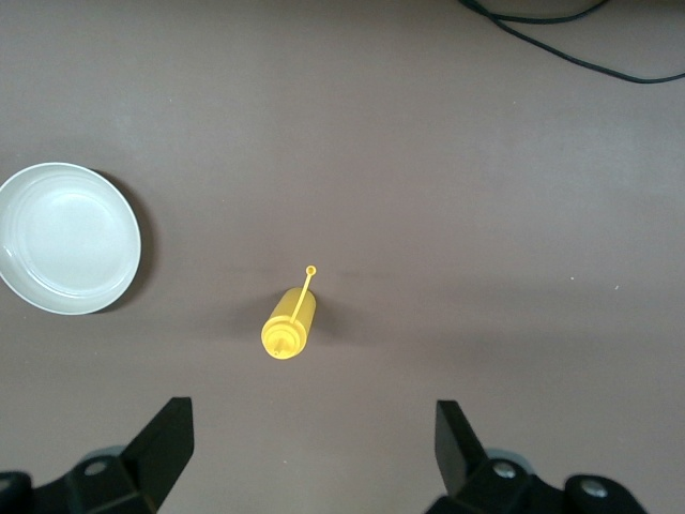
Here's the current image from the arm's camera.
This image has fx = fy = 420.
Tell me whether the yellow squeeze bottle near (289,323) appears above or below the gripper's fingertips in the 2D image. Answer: above
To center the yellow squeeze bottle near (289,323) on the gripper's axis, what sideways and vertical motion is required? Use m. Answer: 0.04 meters to the left and 0.04 meters down
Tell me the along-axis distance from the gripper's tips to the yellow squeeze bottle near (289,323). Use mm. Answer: 258 millimeters
